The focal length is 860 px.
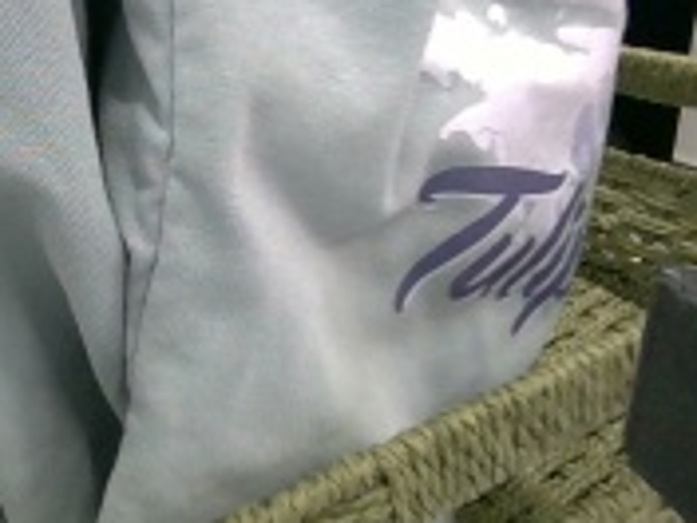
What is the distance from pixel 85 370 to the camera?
14.9 cm

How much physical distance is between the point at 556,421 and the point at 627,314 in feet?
0.72

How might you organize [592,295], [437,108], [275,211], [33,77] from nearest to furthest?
1. [33,77]
2. [275,211]
3. [437,108]
4. [592,295]

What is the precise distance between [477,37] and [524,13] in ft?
0.05

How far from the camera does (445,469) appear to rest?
0.17 metres

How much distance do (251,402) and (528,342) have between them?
0.09m

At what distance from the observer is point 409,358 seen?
0.18 metres

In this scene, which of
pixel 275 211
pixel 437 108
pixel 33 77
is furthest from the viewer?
pixel 437 108

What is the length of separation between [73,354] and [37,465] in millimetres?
21

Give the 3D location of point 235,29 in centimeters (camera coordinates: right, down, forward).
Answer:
(-1.8, -3.7, 13.6)

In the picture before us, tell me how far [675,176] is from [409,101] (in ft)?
0.79

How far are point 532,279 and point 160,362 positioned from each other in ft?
0.32

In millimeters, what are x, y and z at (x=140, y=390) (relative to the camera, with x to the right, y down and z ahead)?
(-35, 22, 142)

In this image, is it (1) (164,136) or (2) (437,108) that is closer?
(1) (164,136)

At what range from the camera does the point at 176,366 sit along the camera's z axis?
14.3 cm

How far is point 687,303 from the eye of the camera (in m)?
0.09

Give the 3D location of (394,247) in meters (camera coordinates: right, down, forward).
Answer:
(0.008, -0.003, 0.172)

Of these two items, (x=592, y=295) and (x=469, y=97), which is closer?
(x=469, y=97)

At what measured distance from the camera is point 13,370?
14.0 centimetres

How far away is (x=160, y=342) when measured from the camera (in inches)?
5.57

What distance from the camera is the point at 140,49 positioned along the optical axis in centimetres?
13.4

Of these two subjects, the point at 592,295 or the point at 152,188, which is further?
the point at 592,295

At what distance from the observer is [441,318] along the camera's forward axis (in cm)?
18.8
